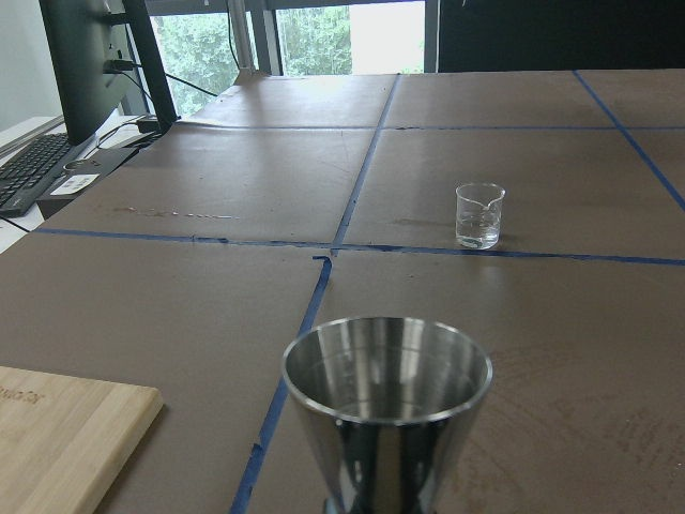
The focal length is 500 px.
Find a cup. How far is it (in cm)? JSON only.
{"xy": [476, 203], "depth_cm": 52.5}
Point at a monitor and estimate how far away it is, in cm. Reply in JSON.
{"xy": [84, 29], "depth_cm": 82.9}
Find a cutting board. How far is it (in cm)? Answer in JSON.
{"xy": [70, 428], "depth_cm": 34.5}
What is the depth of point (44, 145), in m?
1.173
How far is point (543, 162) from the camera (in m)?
0.719
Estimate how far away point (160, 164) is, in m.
0.804
